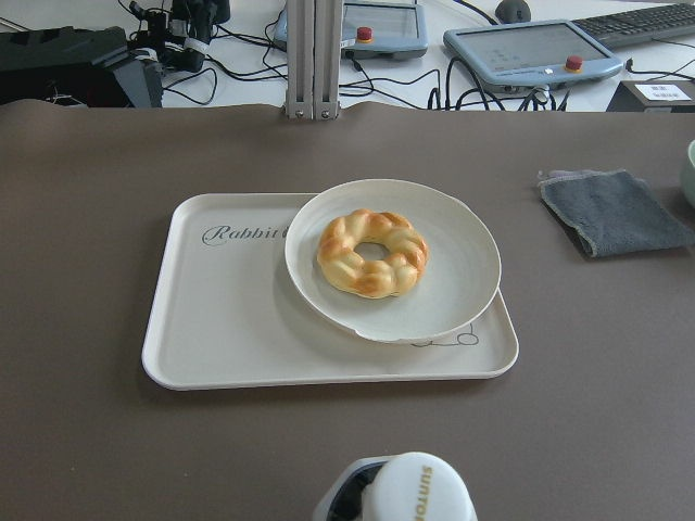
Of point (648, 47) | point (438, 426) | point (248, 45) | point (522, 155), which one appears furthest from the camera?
point (648, 47)

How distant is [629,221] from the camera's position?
1.792ft

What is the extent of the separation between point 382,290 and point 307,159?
22.7cm

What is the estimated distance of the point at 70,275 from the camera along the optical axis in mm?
458

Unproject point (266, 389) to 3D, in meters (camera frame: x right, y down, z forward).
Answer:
(-0.064, 0.099, 0.397)

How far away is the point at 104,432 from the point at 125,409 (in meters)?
0.020

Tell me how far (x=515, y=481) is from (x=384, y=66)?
811 mm

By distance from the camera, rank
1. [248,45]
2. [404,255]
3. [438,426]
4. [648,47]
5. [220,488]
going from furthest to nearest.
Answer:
[648,47], [248,45], [404,255], [438,426], [220,488]

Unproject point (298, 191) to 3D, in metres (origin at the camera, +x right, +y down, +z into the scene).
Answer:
(-0.055, -0.079, 0.555)

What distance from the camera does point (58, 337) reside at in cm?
41.4

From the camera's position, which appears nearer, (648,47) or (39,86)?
(39,86)

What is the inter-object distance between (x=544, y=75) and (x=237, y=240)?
716mm

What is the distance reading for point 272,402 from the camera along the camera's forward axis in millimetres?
389

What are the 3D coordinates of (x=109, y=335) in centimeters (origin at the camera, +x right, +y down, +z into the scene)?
(-19.8, 6.0, 41.8)

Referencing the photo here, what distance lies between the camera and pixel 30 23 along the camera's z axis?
1.010 metres

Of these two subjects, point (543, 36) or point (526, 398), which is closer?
point (526, 398)

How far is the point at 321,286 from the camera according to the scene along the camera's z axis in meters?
0.462

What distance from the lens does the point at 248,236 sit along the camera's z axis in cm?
50.3

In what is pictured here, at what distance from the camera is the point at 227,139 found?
0.610 metres

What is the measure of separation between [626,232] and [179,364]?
46.0cm

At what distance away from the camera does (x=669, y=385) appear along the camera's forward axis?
0.422 meters

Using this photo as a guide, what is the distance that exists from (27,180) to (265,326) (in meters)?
0.323

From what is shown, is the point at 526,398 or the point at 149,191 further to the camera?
the point at 149,191
